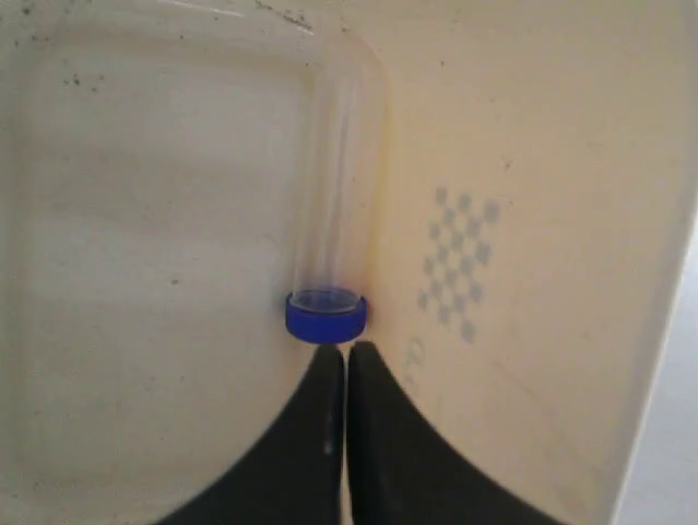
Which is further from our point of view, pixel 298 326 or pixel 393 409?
pixel 298 326

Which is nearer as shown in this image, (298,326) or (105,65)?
(105,65)

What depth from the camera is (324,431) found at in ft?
0.269

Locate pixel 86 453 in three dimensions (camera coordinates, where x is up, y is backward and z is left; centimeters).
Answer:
(-7.8, -22.5, 10.7)

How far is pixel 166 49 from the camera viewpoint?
191mm

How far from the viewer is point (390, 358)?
0.729 ft

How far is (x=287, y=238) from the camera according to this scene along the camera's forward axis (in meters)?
0.229

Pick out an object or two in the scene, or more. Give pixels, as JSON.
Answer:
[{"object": "dot diamond", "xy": [459, 264]}]

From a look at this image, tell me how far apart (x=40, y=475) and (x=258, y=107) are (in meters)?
0.170

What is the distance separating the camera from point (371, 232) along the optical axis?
24.0 centimetres

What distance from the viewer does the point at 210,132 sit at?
205 mm

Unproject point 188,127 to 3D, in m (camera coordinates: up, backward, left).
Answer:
(0.051, -0.201, 0.060)

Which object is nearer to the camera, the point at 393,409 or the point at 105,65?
the point at 393,409

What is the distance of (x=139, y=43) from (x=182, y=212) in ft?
0.204

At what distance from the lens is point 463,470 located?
0.072 metres

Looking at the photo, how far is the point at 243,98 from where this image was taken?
0.206m

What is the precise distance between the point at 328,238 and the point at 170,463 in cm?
12.0

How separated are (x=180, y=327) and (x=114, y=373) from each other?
31 mm
